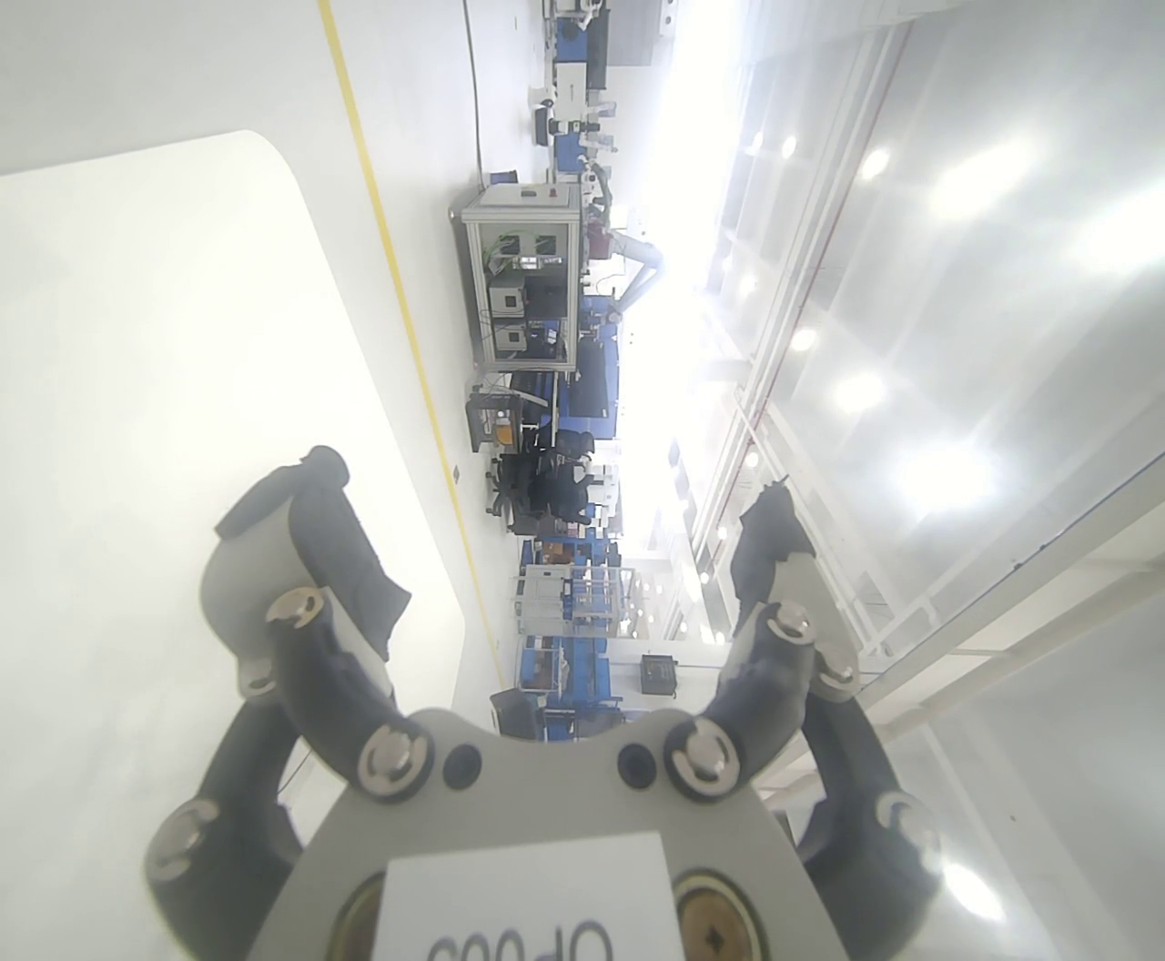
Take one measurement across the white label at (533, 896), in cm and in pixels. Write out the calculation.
True size ≈ 3.8 cm
Edge pixels: (383, 896), (672, 896)
Size in the image = 672 - 383 = 289 px
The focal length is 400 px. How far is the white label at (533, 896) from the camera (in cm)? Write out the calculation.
Distance = focal length * true size / size in the image = 400 * 3.8 / 289 = 5.3 cm
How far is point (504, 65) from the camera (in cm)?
374.6
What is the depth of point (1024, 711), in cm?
327.0
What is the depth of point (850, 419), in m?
4.468
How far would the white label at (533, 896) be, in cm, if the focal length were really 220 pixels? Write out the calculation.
Distance = focal length * true size / size in the image = 220 * 3.8 / 289 = 2.9 cm
